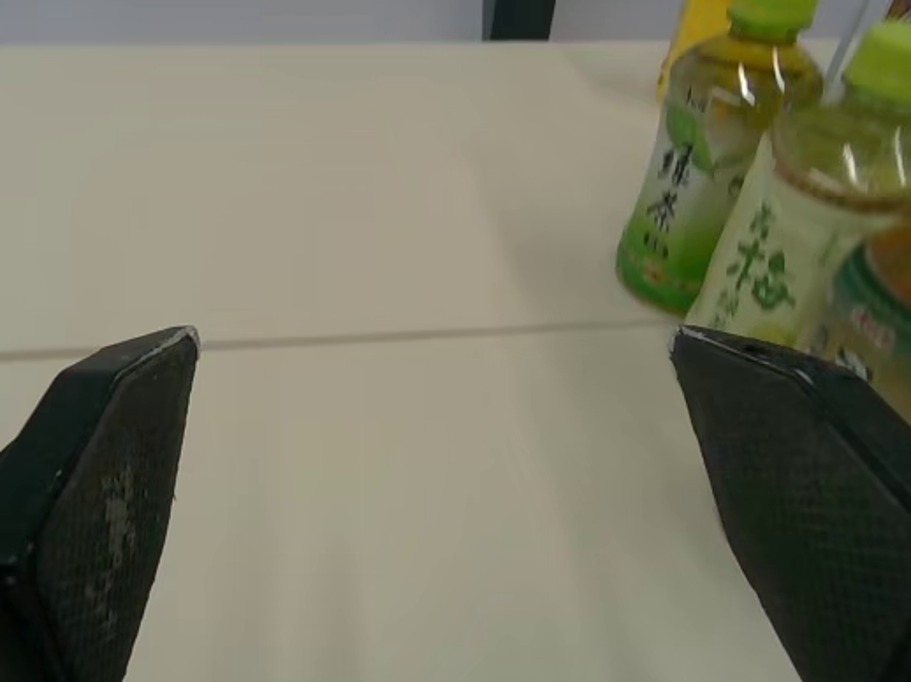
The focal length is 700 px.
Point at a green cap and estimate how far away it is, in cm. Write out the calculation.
Pixel: (892, 65)
Endpoints: (890, 21), (890, 99)
Apparent size = 99 - 21 = 78 px
Real size ≈ 2.5 cm
Distance from the camera = focal length × real size / apparent size = 700 × 2.5 / 78 = 22.4 cm
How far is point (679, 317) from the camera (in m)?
0.34
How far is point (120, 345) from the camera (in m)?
0.09
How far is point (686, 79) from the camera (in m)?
0.29
